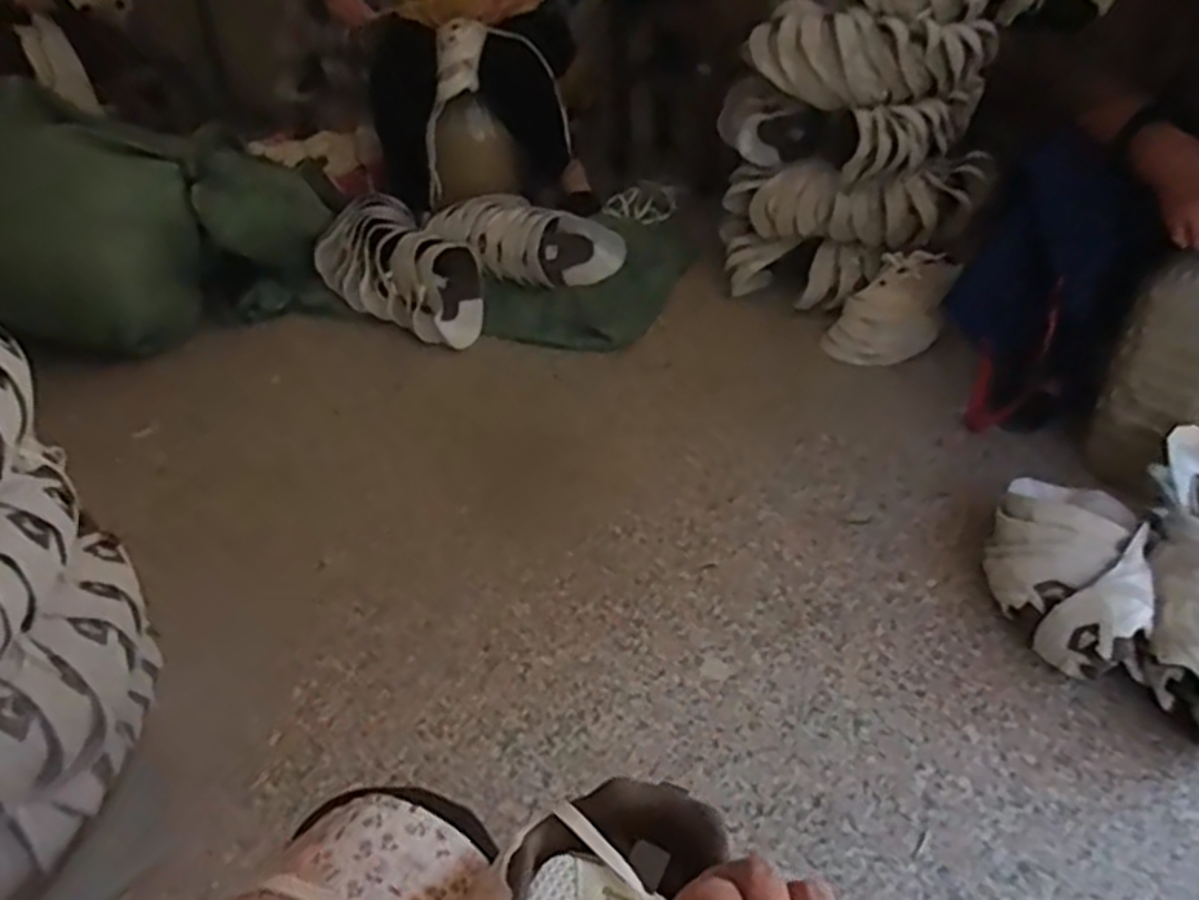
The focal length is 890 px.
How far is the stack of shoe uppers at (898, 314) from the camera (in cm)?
155.7
